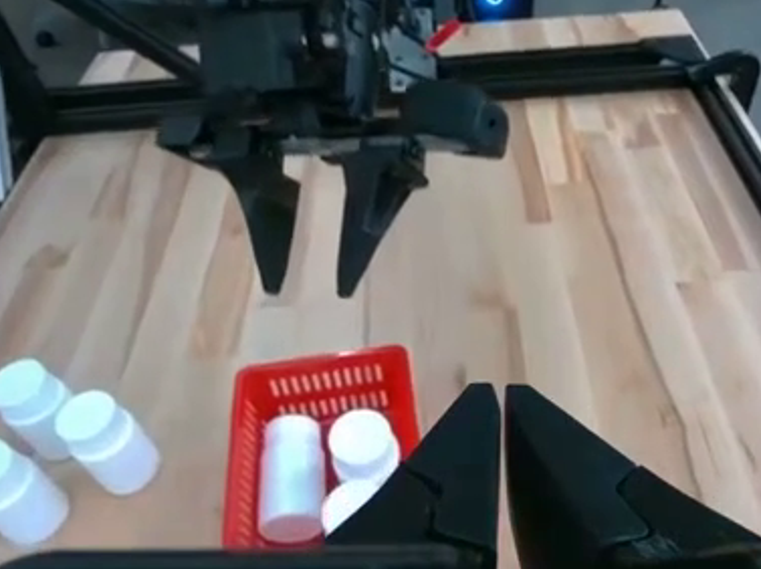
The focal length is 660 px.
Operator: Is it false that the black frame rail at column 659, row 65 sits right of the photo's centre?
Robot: no
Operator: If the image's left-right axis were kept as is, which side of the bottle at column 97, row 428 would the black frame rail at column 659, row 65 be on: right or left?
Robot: right
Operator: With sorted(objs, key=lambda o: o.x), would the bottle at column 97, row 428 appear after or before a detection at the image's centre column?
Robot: before
